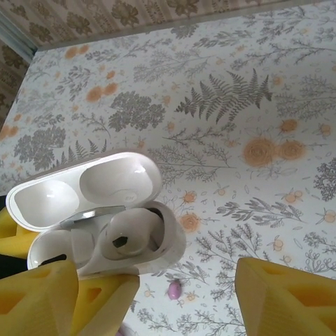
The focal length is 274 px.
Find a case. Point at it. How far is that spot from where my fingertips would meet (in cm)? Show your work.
Where the fingertips would meet: at (156, 271), depth ≈ 9.3 cm
Case: at (85, 241), depth ≈ 9.9 cm
Forward = object depth - fingertip depth = 9.9 - 9.3 = 0.6 cm
Right of the fingertips ≈ -2.6 cm
Down from the fingertips ≈ -0.9 cm
Distance = √(forward² + right² + down²) = √(0.6² + (-2.6)² + (-0.9)²) = 2.8 cm
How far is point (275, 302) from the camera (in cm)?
6.5
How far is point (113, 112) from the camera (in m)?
0.54
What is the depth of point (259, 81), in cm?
43.2
